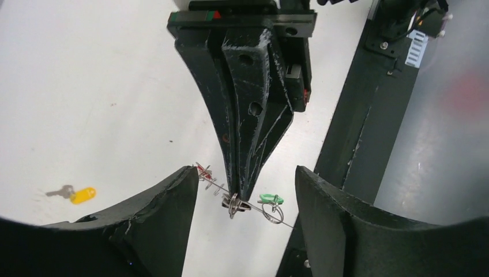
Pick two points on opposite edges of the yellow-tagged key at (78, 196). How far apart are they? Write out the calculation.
Actual size ≈ 5.1 cm
Opposite edges: (70, 200), (95, 191)
Size in the image = √((95 − 70)² + (200 − 191)²) = 27 px
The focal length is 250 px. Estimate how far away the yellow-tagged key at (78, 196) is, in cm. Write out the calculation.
Distance = focal length × actual size ÷ size in the image = 250 × 5.1 ÷ 27 = 47.2 cm
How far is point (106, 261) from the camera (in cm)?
5.7
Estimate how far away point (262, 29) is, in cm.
11.9
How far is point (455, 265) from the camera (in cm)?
3.9
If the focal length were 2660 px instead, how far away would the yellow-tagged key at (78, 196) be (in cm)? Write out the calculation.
Distance = focal length × actual size ÷ size in the image = 2660 × 5.1 ÷ 27 = 502.4 cm
